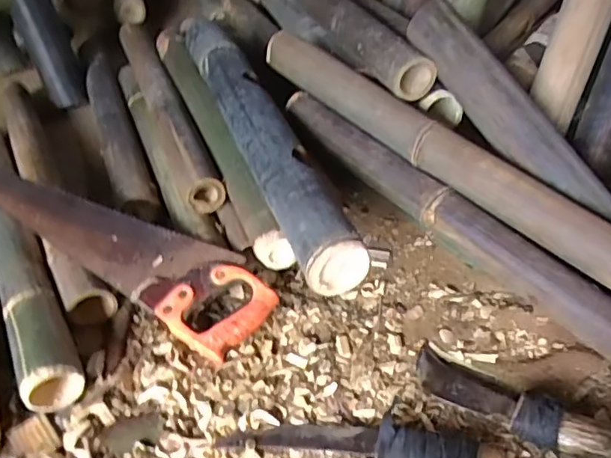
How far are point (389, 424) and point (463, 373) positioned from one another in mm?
121

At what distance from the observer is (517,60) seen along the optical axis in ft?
3.208

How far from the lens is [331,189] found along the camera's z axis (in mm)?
893

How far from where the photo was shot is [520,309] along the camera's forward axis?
68.7 cm

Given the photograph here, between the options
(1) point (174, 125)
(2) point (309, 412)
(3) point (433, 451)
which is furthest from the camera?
(1) point (174, 125)

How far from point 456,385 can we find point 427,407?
4.1cm

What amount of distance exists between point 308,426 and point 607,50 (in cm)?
68.8

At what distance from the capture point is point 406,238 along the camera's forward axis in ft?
2.693

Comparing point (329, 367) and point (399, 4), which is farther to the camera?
point (399, 4)

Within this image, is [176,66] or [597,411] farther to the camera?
[176,66]

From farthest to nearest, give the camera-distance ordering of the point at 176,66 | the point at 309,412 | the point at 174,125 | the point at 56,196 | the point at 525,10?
the point at 525,10, the point at 176,66, the point at 174,125, the point at 56,196, the point at 309,412

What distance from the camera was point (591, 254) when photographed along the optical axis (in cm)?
61.5

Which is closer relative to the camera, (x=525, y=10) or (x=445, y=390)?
(x=445, y=390)

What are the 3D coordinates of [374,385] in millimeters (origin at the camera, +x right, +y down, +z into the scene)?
(81, 181, 637)

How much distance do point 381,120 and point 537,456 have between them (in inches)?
17.96

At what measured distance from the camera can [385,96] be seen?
2.545 feet

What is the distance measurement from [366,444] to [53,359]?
0.343m

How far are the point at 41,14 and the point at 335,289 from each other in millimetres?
864

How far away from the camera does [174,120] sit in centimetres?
88.7

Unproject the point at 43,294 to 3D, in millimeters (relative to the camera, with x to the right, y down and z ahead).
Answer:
(-318, 80, 692)

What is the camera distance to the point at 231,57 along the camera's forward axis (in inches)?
35.03

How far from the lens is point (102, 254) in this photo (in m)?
0.734

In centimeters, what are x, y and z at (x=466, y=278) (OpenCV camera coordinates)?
(22.0, 6.7, 74.7)
